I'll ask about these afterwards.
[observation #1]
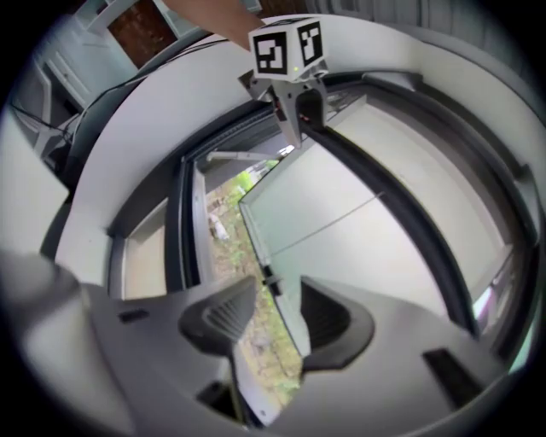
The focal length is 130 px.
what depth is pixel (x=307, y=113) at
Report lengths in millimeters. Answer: Roughly 214 millimeters
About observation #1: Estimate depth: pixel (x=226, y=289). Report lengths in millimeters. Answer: Roughly 76 millimeters
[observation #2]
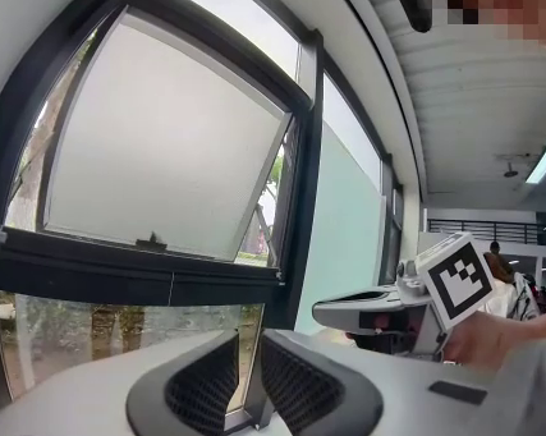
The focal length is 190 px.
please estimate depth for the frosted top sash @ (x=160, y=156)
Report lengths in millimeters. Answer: Roughly 604 millimeters
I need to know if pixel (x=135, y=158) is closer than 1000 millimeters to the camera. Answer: Yes
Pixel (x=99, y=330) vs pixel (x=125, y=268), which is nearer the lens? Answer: Pixel (x=125, y=268)
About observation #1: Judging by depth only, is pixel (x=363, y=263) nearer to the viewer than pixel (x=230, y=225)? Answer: Yes
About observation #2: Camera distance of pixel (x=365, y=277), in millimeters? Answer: Roughly 1762 millimeters
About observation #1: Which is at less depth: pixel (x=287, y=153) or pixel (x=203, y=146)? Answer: Pixel (x=203, y=146)
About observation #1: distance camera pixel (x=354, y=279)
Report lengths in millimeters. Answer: Roughly 323 millimeters
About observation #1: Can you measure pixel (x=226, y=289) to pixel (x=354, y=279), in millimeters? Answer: Roughly 389 millimeters
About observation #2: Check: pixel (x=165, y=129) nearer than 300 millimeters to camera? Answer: No
